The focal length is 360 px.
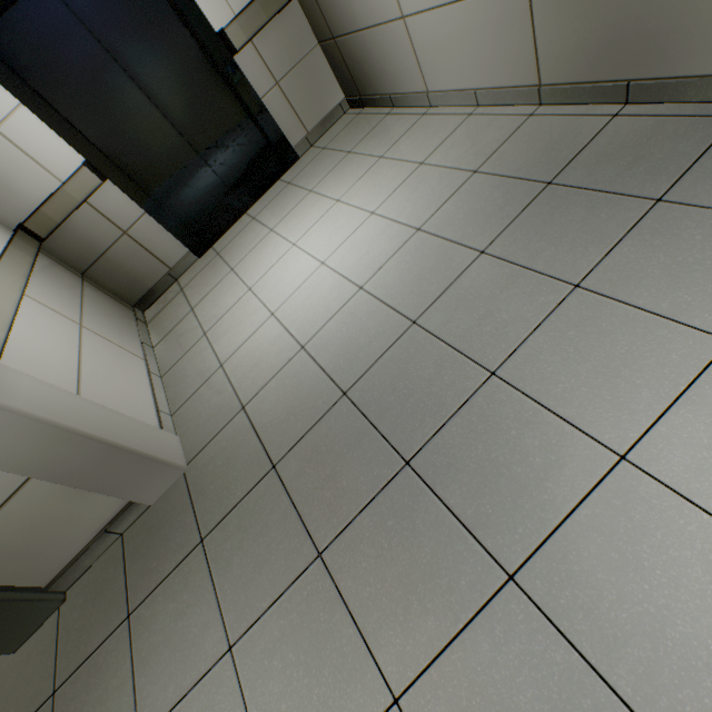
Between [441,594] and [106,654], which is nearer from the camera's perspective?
[441,594]

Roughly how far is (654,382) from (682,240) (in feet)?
2.01

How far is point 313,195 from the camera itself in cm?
315

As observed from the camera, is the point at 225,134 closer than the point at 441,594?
No

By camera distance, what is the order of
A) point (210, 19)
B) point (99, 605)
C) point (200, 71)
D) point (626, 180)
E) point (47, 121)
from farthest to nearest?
point (200, 71), point (210, 19), point (47, 121), point (99, 605), point (626, 180)

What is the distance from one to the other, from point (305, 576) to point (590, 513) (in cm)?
104

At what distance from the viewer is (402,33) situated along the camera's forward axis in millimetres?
2578

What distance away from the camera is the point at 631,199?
154 centimetres

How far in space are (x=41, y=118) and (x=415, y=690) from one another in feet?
13.4

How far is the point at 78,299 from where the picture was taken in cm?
280

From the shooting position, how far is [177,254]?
3.62m

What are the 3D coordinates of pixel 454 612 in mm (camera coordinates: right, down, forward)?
(305, 794, 1103)

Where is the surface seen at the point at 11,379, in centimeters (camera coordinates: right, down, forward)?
(-153, 11, 158)

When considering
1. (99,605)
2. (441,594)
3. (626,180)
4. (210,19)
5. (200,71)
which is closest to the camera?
(441,594)

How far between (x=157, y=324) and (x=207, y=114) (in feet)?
6.57

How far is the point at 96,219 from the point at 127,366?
5.08 ft

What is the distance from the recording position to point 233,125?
343cm

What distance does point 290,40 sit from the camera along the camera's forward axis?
3.26 m

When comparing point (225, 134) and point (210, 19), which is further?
point (225, 134)

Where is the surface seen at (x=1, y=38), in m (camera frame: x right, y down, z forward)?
(-2.47, -2.21, 2.48)

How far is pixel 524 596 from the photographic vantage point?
3.41 feet

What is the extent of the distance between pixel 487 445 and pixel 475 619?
535mm

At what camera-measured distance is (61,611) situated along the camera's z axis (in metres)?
1.99
